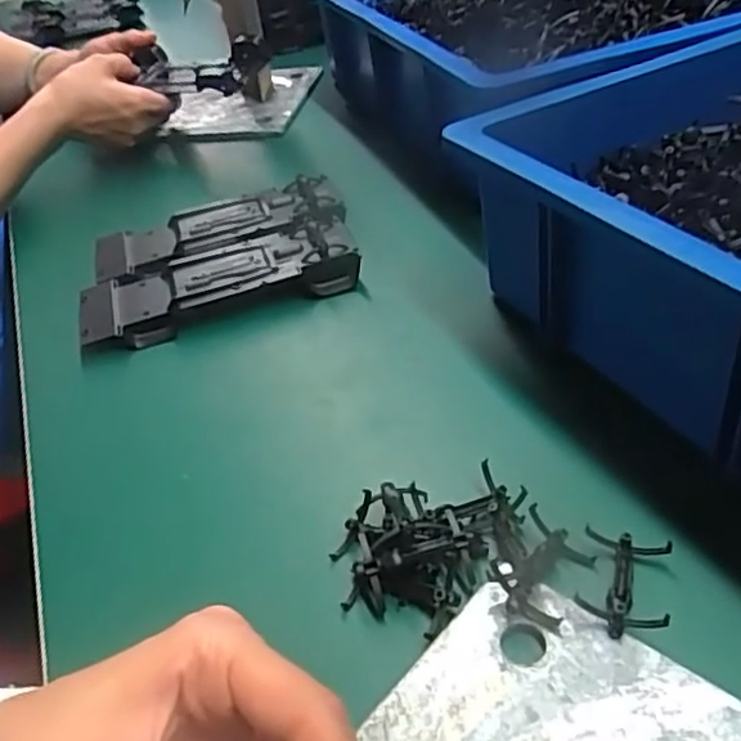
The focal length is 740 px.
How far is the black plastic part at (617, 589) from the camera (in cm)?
30.6
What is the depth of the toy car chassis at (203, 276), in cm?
52.6
